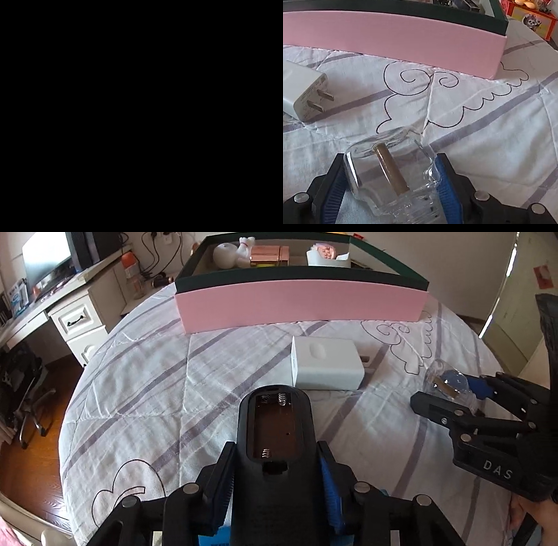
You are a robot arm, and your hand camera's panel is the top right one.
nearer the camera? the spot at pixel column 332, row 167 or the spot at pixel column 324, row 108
the spot at pixel column 332, row 167
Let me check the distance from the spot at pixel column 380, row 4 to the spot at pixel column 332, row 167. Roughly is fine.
13 centimetres
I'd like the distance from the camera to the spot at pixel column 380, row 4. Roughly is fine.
15 centimetres
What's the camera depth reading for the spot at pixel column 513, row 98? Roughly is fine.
16 centimetres
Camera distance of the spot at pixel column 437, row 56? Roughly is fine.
18 centimetres
